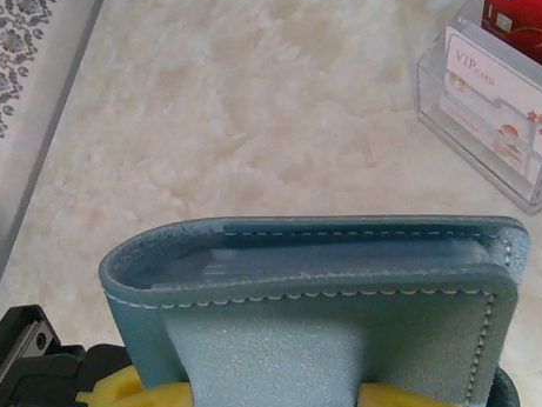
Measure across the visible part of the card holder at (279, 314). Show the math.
Real size ≈ 6.9 cm
Opposite edges: (131, 359), (498, 356)
Apparent size = √((498 − 131)² + (359 − 356)²) = 367 px
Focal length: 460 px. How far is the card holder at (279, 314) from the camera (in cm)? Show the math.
Distance from the camera = focal length × real size ÷ apparent size = 460 × 6.9 ÷ 367 = 8.6 cm
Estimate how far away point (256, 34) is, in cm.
44.3
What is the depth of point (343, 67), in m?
0.372
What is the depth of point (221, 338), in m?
0.085
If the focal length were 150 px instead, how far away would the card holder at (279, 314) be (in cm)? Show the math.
Distance from the camera = focal length × real size ÷ apparent size = 150 × 6.9 ÷ 367 = 2.8 cm
